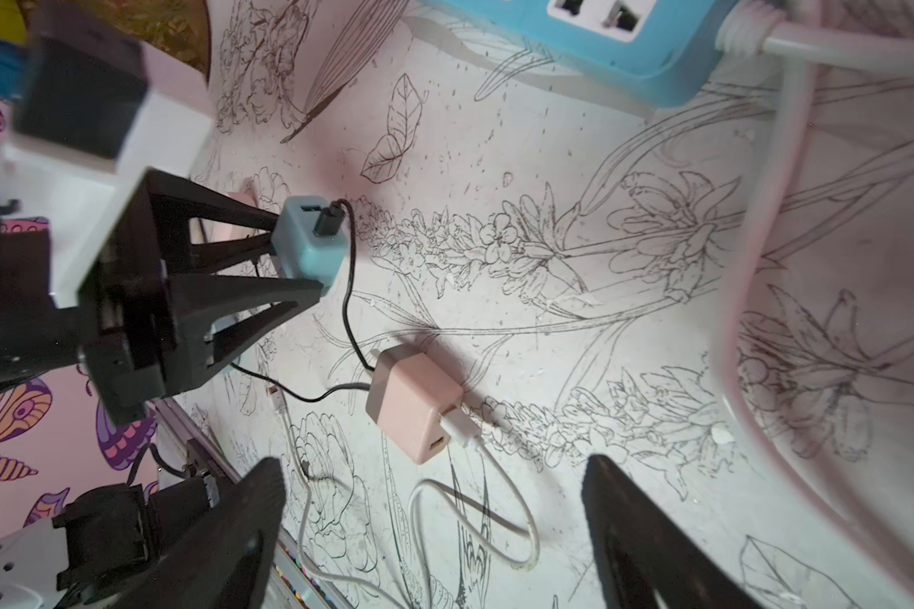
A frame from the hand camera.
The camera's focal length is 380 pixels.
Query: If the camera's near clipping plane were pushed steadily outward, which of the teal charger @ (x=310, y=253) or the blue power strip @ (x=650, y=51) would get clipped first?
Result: the blue power strip
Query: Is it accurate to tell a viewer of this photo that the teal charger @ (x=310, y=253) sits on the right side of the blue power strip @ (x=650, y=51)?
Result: no
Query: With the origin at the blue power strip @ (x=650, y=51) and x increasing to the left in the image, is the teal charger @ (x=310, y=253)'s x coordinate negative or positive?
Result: positive
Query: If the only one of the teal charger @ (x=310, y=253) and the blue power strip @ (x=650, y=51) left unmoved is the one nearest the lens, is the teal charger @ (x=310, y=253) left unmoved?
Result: no
